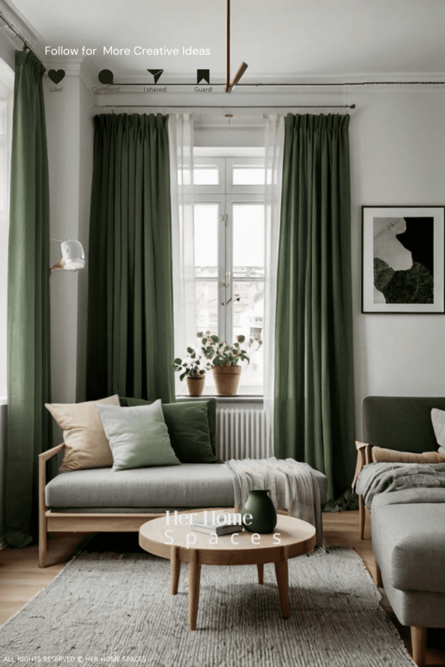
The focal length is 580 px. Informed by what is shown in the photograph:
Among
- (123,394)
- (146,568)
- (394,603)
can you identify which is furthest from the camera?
(123,394)

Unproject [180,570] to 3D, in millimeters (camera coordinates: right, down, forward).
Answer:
(-193, 1081, 2641)

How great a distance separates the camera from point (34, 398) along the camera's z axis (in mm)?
3391

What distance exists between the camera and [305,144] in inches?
163

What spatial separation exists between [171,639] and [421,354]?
2731mm

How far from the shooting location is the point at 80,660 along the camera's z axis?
6.63 feet

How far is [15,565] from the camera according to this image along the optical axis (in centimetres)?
300

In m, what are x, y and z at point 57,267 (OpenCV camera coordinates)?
(-0.96, -0.38, 3.35)

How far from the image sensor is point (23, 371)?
328cm

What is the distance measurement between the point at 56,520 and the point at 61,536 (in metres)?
0.51

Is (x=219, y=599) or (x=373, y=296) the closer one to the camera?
(x=219, y=599)

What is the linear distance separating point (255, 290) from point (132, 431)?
5.23ft

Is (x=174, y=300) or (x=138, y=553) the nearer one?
(x=138, y=553)

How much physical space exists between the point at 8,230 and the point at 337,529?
2685mm

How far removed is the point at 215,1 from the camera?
10.5 feet

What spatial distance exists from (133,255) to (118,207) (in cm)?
35

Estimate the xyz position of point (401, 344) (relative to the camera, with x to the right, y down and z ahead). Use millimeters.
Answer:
(1283, 77, 4145)

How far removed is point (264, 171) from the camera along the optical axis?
4.39 metres

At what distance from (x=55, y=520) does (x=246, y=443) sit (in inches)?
60.4

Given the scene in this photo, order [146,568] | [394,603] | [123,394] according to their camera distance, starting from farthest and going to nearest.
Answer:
1. [123,394]
2. [146,568]
3. [394,603]

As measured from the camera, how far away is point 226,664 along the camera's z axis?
2.01 m

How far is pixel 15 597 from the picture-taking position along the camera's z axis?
2.59 metres

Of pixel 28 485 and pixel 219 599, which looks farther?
pixel 28 485
